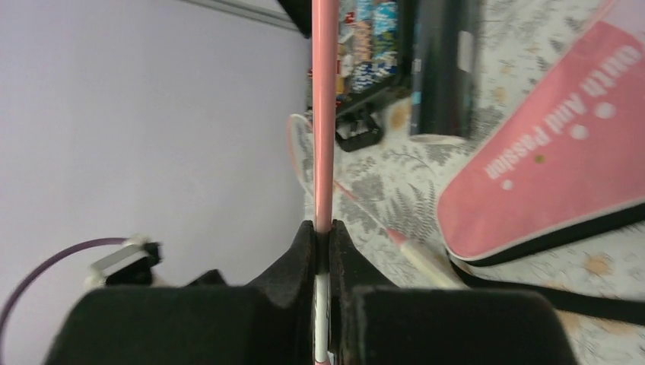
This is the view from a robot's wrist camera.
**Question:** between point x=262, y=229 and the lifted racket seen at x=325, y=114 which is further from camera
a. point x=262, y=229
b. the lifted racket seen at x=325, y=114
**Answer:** a

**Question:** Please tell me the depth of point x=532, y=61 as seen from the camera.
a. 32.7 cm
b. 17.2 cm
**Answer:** a

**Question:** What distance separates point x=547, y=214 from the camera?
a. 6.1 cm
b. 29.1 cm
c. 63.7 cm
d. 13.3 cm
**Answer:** b

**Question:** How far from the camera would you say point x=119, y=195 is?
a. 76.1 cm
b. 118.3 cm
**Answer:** a

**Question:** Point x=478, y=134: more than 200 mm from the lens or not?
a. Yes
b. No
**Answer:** a

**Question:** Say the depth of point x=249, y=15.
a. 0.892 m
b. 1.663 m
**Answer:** a

